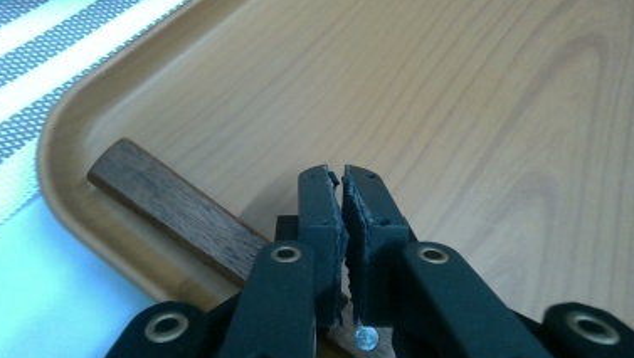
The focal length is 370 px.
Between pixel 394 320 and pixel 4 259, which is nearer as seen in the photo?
pixel 394 320

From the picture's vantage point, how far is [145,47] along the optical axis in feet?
0.40

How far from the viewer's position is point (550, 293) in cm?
12.3

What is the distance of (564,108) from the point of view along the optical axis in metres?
0.16

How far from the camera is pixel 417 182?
13.1cm

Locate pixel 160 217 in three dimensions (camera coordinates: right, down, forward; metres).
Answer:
(-0.044, 0.011, 0.100)

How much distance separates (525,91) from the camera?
16.0 cm

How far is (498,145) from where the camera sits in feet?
0.47

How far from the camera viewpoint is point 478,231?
127mm

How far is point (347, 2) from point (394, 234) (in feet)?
0.41

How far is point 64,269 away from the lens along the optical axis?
0.322 ft

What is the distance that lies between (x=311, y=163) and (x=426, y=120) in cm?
5.1

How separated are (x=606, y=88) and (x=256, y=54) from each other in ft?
0.53

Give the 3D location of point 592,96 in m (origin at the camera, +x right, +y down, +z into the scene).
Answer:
(0.124, -0.037, 0.167)

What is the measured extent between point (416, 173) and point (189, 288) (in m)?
0.08

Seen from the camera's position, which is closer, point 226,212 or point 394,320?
point 394,320

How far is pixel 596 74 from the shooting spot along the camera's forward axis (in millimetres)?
174

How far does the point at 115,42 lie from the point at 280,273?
118mm

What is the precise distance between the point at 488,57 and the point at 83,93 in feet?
0.53

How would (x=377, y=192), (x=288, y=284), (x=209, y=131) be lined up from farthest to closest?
(x=209, y=131), (x=377, y=192), (x=288, y=284)

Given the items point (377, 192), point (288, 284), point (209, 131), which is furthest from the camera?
point (209, 131)

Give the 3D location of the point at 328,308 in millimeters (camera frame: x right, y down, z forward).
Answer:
(2, 26, 75)

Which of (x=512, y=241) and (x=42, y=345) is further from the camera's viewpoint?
(x=512, y=241)
